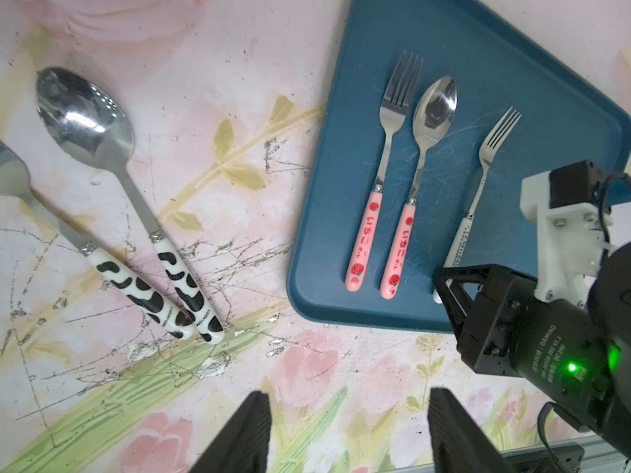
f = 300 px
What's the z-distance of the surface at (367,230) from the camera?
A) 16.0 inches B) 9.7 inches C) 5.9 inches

B

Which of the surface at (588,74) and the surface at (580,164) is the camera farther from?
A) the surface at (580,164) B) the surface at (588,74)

B

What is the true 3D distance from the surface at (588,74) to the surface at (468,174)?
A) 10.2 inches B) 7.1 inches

B

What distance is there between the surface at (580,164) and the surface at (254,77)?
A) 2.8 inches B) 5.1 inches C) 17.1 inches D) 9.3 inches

D

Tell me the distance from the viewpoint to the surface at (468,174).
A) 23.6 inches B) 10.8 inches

B

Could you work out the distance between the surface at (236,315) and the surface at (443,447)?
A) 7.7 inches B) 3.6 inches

A

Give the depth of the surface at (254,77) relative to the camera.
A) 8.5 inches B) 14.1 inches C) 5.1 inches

A

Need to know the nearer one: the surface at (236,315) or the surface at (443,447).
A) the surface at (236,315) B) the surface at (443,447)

B

